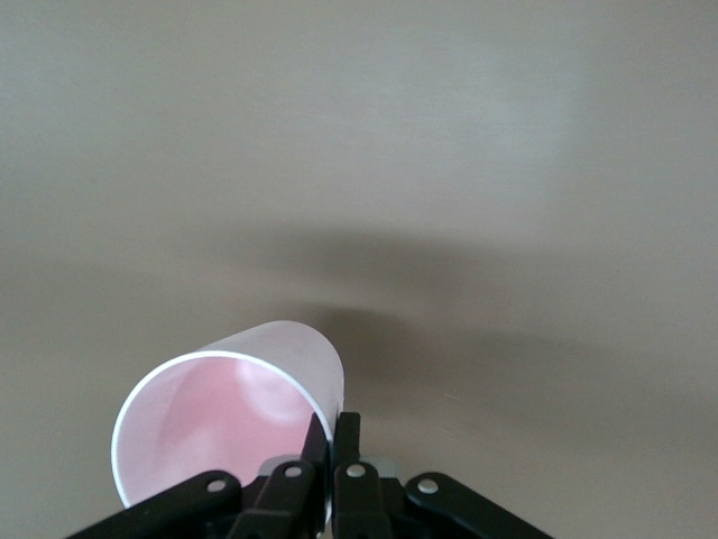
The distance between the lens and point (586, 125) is 26.9 cm.
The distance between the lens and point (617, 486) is 31.7 cm.
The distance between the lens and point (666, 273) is 28.2 cm.
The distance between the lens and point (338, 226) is 30.0 cm.
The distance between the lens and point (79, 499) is 37.5 cm.
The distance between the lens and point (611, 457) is 31.3 cm.
